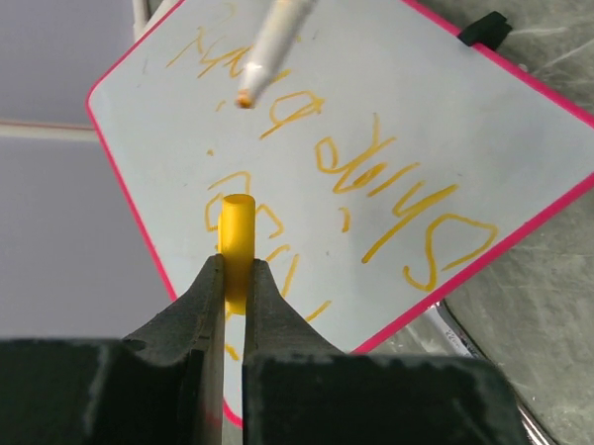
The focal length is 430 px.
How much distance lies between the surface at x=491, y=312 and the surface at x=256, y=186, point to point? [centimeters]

20.8 cm

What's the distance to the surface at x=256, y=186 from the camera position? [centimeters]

34.4 cm

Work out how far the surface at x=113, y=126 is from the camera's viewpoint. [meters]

0.441 m

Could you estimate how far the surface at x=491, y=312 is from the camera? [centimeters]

34.5 cm

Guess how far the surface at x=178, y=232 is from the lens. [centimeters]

35.8 cm

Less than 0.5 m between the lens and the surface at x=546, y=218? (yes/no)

Yes

